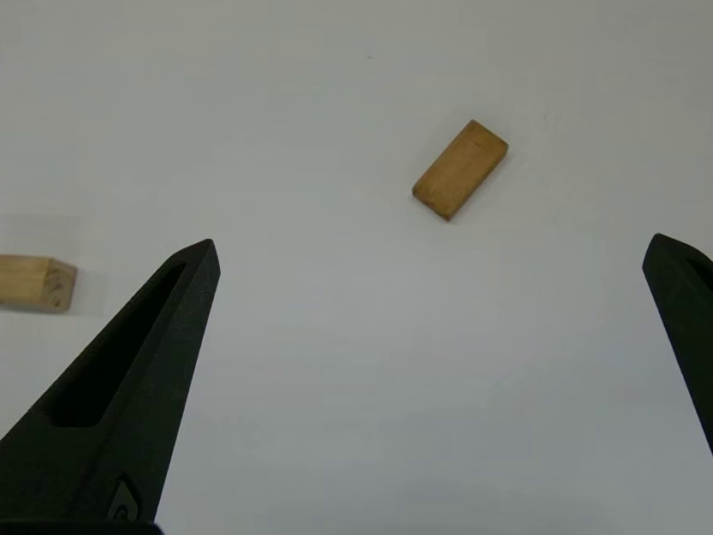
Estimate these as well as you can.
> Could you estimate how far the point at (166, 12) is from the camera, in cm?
around 42.0 centimetres
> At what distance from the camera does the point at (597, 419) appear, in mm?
around 309 millimetres
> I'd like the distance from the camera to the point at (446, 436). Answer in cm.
around 31.7 centimetres
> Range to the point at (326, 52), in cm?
around 39.3 centimetres
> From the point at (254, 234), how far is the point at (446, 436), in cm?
around 17.5 centimetres
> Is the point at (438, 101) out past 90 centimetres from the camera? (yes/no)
no
